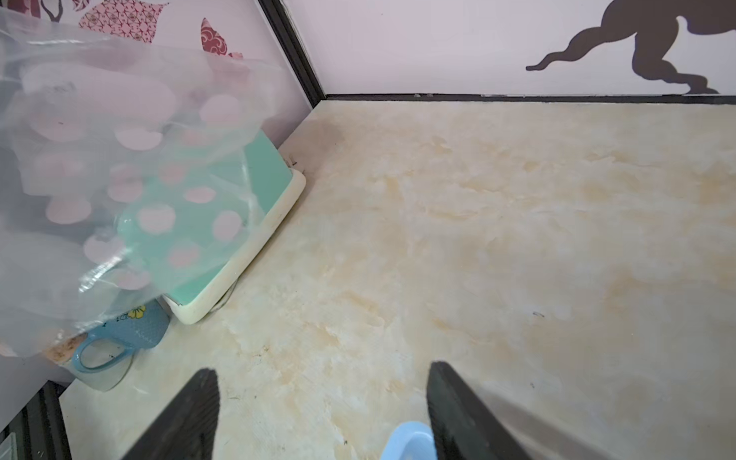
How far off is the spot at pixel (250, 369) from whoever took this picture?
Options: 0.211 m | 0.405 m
0.405 m
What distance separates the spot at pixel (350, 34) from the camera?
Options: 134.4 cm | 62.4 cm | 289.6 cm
62.4 cm
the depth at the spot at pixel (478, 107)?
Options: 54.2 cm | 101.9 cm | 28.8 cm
54.2 cm
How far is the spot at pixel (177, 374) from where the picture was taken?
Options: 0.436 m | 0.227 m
0.436 m
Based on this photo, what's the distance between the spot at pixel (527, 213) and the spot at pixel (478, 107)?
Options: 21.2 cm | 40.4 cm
21.2 cm
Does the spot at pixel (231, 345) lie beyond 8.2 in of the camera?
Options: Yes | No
Yes
